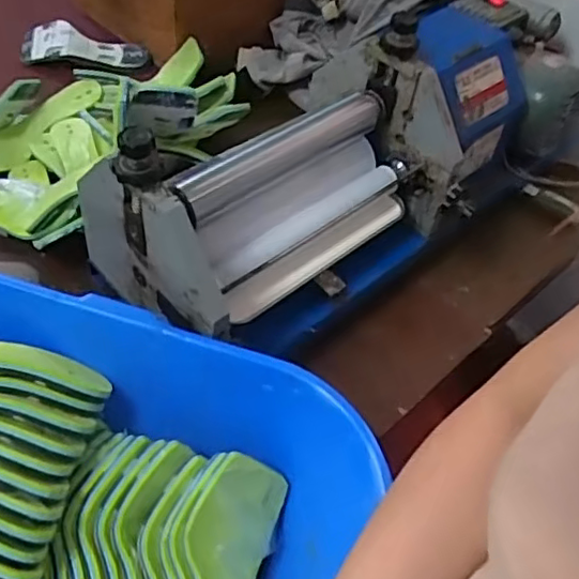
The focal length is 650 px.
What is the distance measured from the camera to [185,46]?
102.2cm

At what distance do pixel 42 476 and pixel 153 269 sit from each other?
0.663 ft

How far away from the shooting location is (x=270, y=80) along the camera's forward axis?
102.7 centimetres

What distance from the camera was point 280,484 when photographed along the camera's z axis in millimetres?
570

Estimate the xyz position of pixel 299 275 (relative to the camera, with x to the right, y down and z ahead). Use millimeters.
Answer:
(10, -16, 708)

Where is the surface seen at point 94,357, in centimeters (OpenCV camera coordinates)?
(-17.2, 6.0, 57.1)

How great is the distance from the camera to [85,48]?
1.055 m

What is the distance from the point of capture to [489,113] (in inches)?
30.78

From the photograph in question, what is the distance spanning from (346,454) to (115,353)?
0.702 ft

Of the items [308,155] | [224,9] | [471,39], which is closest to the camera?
[308,155]

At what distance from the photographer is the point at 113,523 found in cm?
54.7

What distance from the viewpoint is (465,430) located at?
38.8cm

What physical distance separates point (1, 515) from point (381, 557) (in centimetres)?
29.3

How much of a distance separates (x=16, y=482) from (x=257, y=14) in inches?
36.11

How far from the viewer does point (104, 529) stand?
0.546 meters

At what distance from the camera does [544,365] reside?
1.231ft

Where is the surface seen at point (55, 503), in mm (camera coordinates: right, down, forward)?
(-185, 168, 517)

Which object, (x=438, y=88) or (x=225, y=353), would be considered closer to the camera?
(x=225, y=353)

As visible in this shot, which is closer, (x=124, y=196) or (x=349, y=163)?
(x=124, y=196)

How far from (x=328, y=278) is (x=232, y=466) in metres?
0.254

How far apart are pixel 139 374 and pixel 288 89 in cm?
63.8

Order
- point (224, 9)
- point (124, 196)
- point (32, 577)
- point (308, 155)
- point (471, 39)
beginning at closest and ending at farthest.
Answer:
point (32, 577)
point (124, 196)
point (308, 155)
point (471, 39)
point (224, 9)

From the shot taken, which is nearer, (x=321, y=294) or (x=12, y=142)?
(x=321, y=294)
